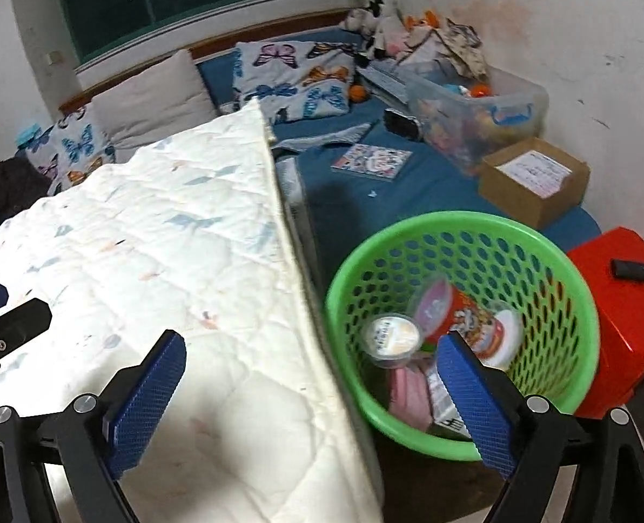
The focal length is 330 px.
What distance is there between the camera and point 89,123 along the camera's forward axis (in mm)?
1337

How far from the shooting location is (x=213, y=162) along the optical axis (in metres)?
0.49

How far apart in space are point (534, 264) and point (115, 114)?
1.80 m

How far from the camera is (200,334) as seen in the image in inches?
10.43

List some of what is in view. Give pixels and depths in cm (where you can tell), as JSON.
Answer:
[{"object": "booklet", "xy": [373, 160], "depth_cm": 99.6}, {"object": "black remote", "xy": [639, 270]}, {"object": "clear toy bin", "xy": [480, 109]}, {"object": "red instant-noodle cup", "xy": [476, 320], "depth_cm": 35.4}, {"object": "cardboard box", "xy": [534, 185]}, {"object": "green perforated basket", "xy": [542, 243], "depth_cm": 31.0}]

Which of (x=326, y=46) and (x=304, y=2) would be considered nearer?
(x=326, y=46)

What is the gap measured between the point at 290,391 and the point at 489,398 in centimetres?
16.5

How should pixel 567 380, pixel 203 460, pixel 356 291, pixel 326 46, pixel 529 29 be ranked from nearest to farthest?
pixel 203 460 < pixel 567 380 < pixel 356 291 < pixel 529 29 < pixel 326 46

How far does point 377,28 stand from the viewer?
127.7 centimetres

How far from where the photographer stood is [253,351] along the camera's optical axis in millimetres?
247

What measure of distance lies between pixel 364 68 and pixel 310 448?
1640 millimetres

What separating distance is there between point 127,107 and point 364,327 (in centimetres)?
163.2

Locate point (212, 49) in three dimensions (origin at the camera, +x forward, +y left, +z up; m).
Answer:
(1.565, 0.628, 1.219)

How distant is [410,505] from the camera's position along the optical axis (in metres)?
0.35

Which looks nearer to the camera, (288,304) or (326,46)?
(288,304)

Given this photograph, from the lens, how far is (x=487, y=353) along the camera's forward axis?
0.37 meters

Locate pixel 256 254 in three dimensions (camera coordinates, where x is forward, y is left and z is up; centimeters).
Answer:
(32.2, 6.4, 0.7)

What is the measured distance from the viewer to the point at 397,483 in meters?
0.38
